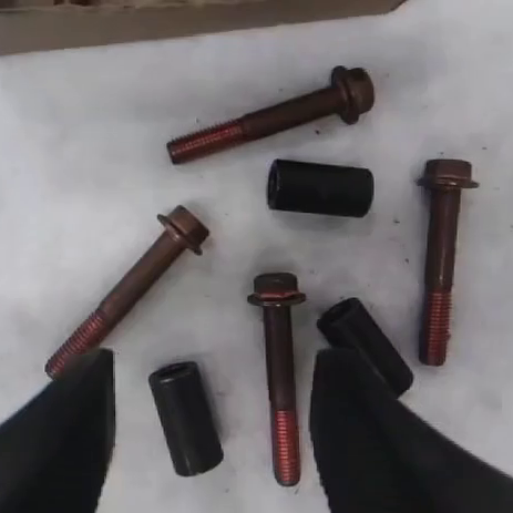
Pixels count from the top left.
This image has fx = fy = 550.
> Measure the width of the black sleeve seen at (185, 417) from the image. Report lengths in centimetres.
1.8cm
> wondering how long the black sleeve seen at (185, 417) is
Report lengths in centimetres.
3.7cm
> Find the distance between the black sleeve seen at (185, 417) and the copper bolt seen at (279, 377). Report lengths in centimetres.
3.5cm
